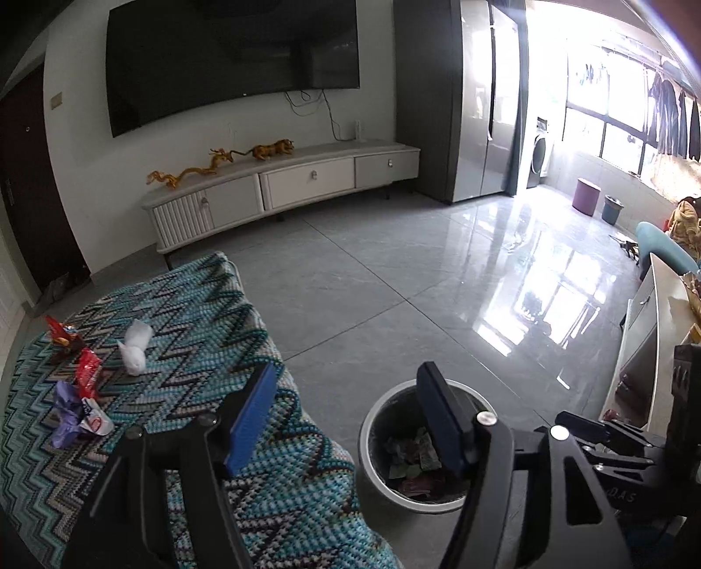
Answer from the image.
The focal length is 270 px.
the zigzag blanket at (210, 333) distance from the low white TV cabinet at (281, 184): 1.29 metres
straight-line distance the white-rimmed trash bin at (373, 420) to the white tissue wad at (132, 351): 0.37 metres
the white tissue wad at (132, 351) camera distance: 0.23 metres
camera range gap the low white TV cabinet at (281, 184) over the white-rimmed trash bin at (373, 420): 0.96 metres
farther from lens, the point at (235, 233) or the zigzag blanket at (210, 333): the point at (235, 233)
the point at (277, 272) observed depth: 1.20 metres
